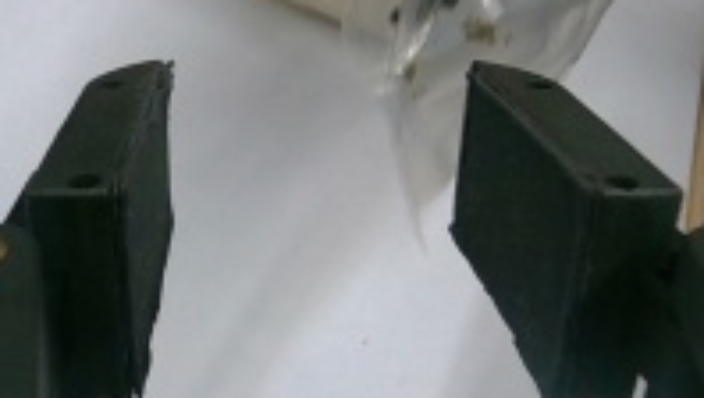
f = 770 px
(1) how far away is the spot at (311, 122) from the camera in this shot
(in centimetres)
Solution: 34.1
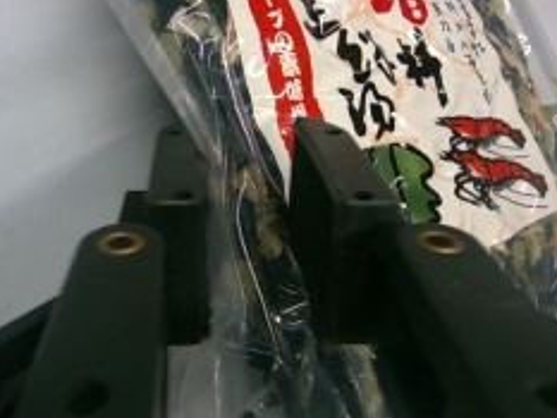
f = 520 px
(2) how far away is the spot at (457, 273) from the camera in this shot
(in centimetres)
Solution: 7.2
